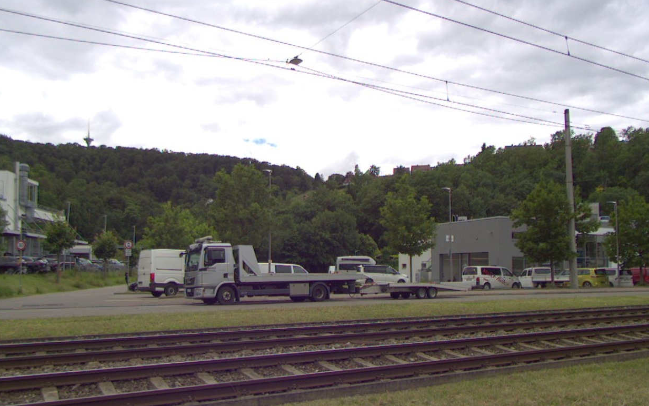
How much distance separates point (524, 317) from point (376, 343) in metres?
6.04

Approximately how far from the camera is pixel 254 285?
22.5 m

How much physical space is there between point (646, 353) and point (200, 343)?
22.9 feet

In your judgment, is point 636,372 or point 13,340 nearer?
point 636,372

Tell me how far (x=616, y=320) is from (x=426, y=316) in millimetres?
4813

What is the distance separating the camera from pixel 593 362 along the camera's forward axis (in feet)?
24.5

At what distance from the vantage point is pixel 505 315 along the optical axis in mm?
15131

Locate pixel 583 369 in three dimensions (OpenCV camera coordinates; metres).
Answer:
(3.32, 2.07, 6.90)

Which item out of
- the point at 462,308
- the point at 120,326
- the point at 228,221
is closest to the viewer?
the point at 120,326

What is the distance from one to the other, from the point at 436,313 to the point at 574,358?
22.9ft

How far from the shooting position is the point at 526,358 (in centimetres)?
820

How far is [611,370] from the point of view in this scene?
6.74 m

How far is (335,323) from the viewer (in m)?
12.0

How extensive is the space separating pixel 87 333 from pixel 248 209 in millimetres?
18029

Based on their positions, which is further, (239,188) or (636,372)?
(239,188)

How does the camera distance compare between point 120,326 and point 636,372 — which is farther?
point 120,326

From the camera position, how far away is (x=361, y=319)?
12.4 m

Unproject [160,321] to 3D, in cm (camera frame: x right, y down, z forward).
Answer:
(-368, 254, 1114)

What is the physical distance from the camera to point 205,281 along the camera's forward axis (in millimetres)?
20775

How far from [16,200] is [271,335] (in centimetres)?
7158

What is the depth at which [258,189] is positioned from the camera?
95.3 feet

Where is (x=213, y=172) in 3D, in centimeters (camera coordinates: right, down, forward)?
(-626, -161, 2874)

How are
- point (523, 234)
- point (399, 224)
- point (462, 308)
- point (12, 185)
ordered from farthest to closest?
point (12, 185)
point (523, 234)
point (399, 224)
point (462, 308)
